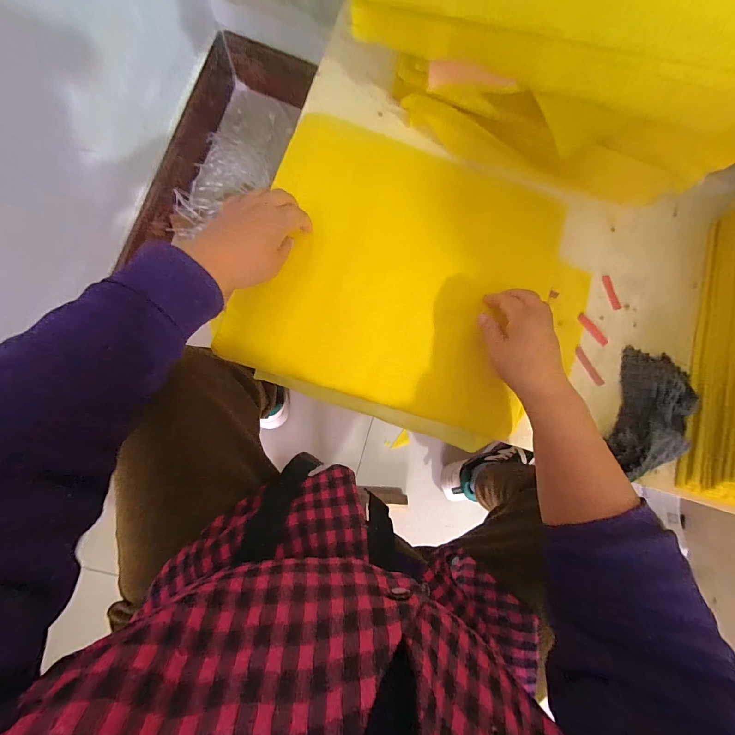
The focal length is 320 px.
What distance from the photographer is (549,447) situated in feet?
0.939

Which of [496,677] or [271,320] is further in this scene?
[271,320]

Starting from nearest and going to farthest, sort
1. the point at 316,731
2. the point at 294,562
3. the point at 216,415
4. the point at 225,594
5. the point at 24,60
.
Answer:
1. the point at 316,731
2. the point at 225,594
3. the point at 294,562
4. the point at 216,415
5. the point at 24,60

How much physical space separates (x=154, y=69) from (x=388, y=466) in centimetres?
94.2

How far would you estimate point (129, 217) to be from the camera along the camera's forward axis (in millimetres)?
641

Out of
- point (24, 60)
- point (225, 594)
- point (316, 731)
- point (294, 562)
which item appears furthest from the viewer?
point (24, 60)

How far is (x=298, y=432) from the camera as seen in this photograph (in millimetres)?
769

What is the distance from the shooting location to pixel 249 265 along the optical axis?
29.6cm

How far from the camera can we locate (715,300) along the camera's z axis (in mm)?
414

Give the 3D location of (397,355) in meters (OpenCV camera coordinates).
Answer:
(0.036, -0.014, 0.375)

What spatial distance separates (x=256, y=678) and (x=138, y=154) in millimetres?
836

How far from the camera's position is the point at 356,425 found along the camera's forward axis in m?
0.772

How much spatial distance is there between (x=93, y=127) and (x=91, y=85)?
58mm

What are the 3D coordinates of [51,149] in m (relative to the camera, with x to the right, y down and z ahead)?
(-0.490, -0.338, 0.491)

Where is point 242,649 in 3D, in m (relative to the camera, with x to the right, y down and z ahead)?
(-0.065, 0.147, 0.164)

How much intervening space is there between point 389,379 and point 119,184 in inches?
25.82

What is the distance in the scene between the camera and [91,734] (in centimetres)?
11.9

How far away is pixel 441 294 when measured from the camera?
0.383m

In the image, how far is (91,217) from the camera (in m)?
0.572

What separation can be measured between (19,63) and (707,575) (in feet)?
4.840

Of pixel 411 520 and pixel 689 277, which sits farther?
pixel 411 520

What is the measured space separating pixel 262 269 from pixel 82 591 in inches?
13.60

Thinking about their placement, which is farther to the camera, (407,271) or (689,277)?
(689,277)
